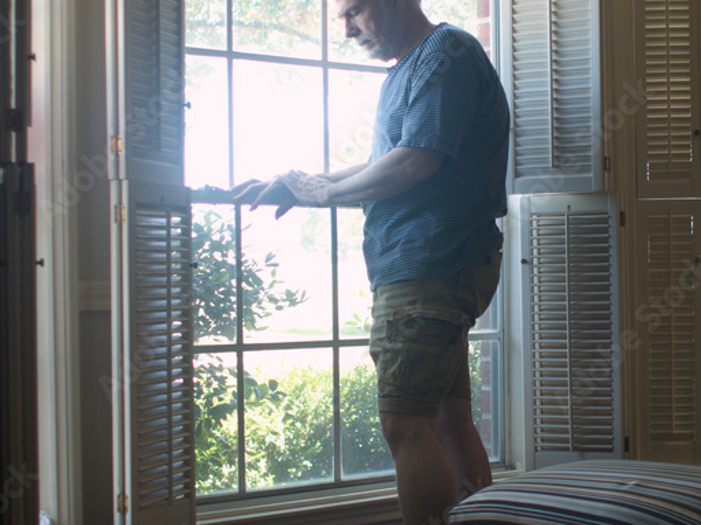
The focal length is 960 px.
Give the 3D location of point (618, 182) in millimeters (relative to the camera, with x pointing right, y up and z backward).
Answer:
(748, 226, -2636)

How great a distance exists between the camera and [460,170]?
218cm

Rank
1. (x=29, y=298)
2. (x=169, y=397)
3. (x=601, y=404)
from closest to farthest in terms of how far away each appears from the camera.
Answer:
(x=29, y=298)
(x=169, y=397)
(x=601, y=404)

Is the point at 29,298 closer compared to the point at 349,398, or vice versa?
the point at 29,298

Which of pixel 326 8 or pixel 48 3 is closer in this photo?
pixel 48 3

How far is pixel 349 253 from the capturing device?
271 centimetres

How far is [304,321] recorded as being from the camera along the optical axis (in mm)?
2641

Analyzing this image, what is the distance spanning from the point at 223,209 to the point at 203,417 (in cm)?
53

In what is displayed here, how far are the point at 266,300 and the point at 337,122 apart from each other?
53 cm

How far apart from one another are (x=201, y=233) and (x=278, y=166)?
11.0 inches

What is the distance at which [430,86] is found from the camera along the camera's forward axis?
213 centimetres

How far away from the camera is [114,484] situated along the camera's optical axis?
218 centimetres

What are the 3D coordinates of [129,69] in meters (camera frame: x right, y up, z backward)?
(-0.46, 0.41, -2.12)

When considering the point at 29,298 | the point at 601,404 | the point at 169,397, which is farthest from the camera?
the point at 601,404

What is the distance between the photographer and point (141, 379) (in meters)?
2.15

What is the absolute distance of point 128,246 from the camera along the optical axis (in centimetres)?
213

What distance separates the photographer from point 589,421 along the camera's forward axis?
2641mm

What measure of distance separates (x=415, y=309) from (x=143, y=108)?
73cm

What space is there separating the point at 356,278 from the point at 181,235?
1.96 feet

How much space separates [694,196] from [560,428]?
0.77 meters

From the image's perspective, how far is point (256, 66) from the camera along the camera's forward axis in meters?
2.59

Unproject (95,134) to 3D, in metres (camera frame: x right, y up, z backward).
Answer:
(-0.57, 0.29, -2.30)
